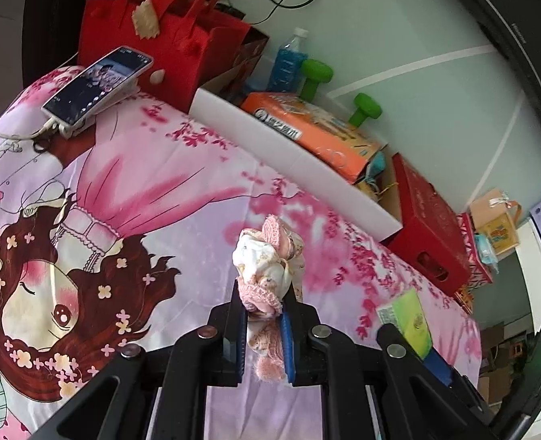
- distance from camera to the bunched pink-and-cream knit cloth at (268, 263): 10 cm
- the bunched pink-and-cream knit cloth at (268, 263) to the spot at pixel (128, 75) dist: 32 cm
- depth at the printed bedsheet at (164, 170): 26 cm
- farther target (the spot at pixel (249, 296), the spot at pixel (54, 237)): The spot at pixel (54, 237)
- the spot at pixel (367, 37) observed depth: 43 cm
